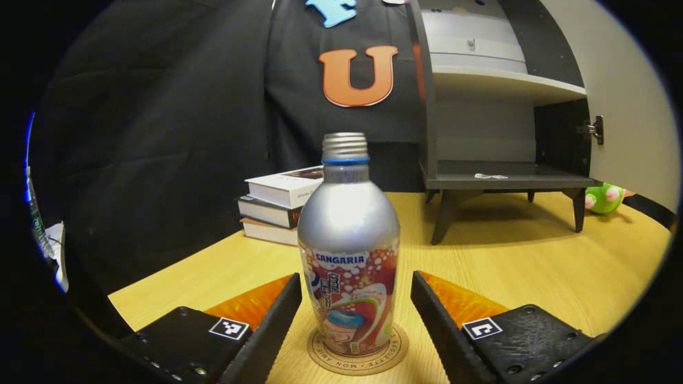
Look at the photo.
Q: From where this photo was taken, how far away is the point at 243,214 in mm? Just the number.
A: 422
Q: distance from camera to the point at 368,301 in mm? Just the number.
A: 114
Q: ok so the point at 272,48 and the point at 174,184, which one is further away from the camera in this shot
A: point at 272,48
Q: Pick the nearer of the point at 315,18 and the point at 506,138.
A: point at 506,138
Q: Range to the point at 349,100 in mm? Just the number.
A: 693
